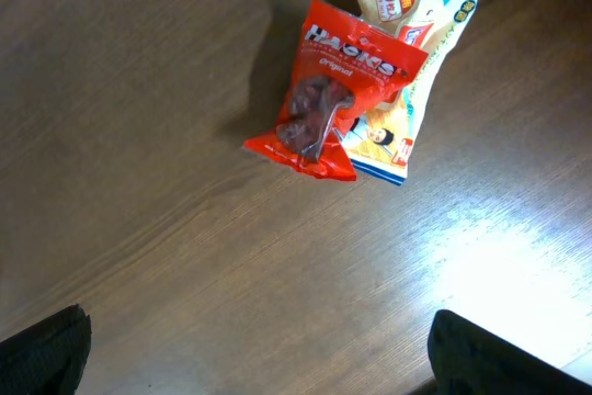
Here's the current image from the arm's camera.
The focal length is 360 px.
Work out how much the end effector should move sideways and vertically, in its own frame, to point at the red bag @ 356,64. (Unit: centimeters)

right: 8.4 centimeters, up: 4.8 centimeters

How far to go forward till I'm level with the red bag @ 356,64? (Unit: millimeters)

~255 millimeters

